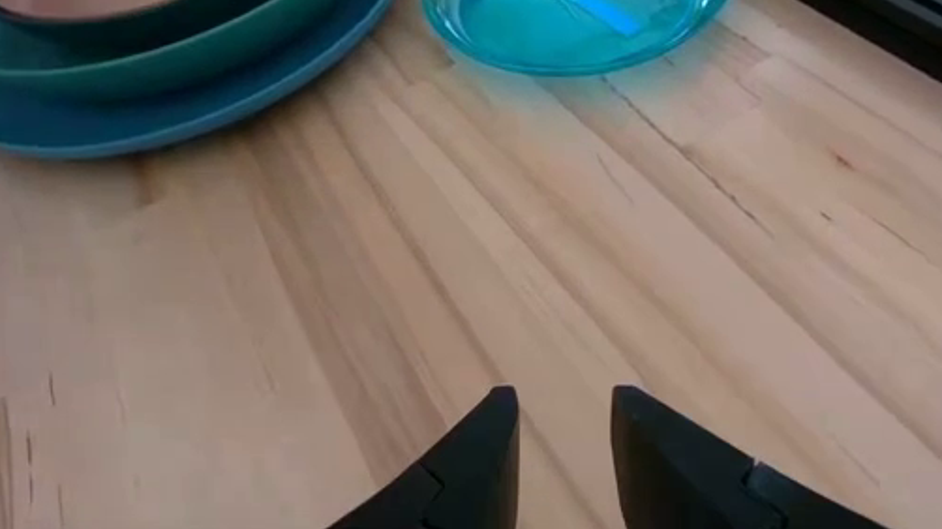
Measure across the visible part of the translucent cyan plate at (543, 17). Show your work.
Real span ≈ 14.0 cm
Opposite edges: (428, 18), (708, 18)
Span in the image = 708 - 428 = 280 px
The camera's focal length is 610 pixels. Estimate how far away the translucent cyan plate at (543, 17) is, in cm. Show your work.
Distance from the camera = focal length * real span / span in the image = 610 * 14.0 / 280 = 30.5 cm
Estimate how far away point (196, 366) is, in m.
0.222
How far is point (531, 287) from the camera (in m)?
0.224
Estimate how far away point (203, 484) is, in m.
0.197
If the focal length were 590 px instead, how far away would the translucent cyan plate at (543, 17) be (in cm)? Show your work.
Distance from the camera = focal length * real span / span in the image = 590 * 14.0 / 280 = 29.5 cm
